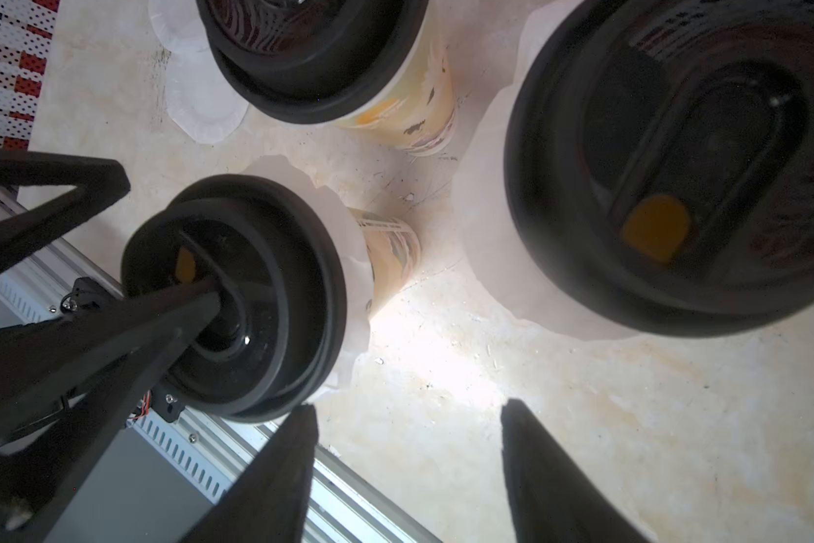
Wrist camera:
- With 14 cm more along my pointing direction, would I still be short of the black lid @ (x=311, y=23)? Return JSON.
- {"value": false}
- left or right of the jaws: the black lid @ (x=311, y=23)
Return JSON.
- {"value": "left"}
